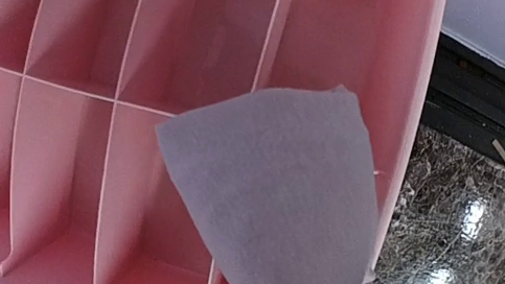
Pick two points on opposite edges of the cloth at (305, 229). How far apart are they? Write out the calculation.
Real size ≈ 3.7 cm
Endpoints: (214, 258), (375, 208)
Apparent size = √((375 − 214)² + (258 − 208)²) = 169 px
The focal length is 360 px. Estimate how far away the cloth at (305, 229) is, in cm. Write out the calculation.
Depth = focal length × real size ÷ apparent size = 360 × 3.7 ÷ 169 = 7.9 cm
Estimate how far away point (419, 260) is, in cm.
22.1
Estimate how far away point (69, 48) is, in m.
0.174
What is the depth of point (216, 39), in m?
0.202
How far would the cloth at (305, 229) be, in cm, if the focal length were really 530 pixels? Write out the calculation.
Depth = focal length × real size ÷ apparent size = 530 × 3.7 ÷ 169 = 11.6 cm
